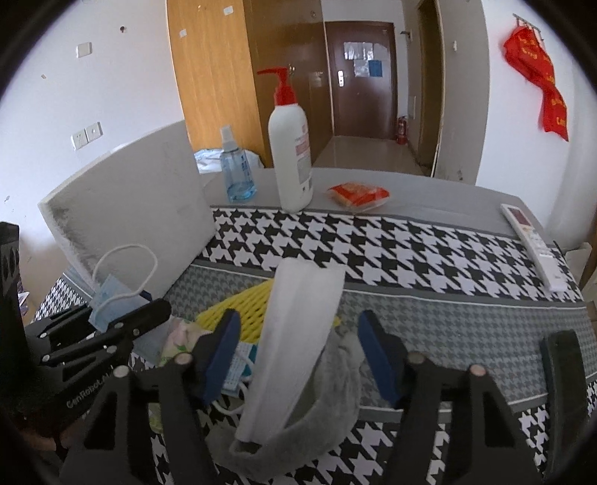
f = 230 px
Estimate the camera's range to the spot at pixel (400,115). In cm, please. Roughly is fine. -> That's 281 centimeters.
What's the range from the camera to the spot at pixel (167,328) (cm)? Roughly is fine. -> Roughly 14 centimeters.
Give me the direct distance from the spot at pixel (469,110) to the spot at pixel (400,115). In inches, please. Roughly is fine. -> roughly 96 inches
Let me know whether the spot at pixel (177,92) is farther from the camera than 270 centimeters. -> no
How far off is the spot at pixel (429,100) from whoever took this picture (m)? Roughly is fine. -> That's 1.74 meters.
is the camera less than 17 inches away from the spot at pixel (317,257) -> yes
